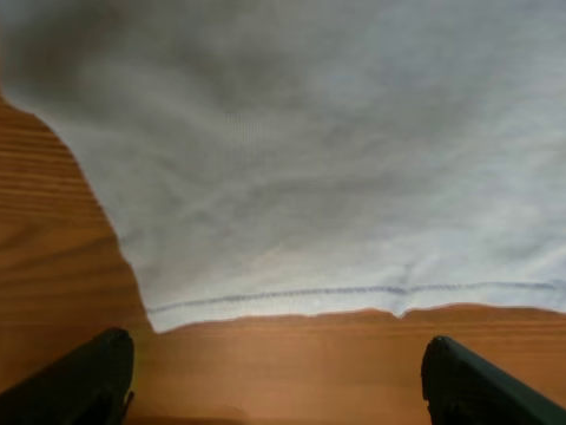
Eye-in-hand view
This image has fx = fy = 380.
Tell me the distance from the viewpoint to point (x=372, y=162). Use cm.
Around 12.4 centimeters.
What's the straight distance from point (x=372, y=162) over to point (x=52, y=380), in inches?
Looks like 4.0 inches.
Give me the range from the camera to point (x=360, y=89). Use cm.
The depth is 10.8 centimeters.
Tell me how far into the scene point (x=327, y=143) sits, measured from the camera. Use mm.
I'd estimate 120 millimeters.
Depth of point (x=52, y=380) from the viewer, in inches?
2.5 inches from the camera.
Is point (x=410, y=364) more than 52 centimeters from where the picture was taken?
No.
